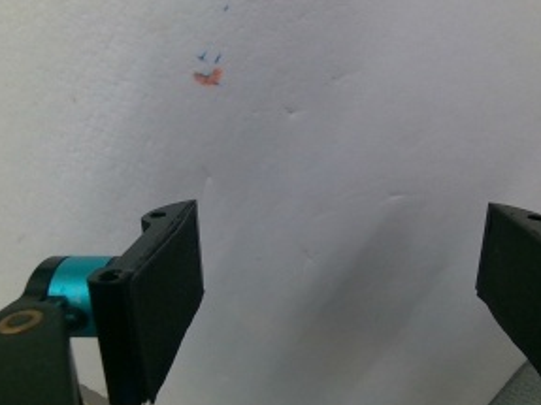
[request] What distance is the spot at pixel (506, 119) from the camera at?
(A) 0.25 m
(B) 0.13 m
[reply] (B) 0.13 m
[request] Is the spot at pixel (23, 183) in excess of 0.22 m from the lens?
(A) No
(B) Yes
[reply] (A) No
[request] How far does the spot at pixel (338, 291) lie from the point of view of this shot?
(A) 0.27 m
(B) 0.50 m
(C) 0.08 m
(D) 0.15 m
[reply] (D) 0.15 m
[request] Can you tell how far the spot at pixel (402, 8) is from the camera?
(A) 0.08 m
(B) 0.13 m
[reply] (B) 0.13 m
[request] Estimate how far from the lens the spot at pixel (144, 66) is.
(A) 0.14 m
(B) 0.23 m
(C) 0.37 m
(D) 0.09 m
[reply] (A) 0.14 m
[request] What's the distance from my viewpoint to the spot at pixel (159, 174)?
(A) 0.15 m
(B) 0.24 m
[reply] (A) 0.15 m
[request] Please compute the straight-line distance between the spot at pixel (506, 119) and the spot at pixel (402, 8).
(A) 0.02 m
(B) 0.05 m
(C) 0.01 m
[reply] (B) 0.05 m
